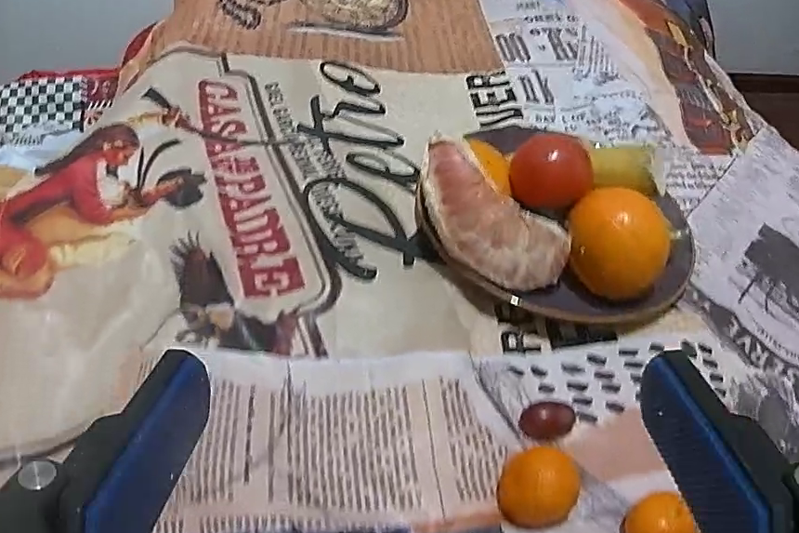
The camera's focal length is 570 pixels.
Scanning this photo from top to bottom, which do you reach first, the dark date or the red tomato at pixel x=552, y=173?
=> The red tomato
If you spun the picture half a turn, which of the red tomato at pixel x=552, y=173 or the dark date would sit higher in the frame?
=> The dark date
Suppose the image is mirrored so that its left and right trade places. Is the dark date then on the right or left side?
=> Left
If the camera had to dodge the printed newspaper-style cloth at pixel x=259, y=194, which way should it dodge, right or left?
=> Right
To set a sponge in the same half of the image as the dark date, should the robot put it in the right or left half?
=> Right
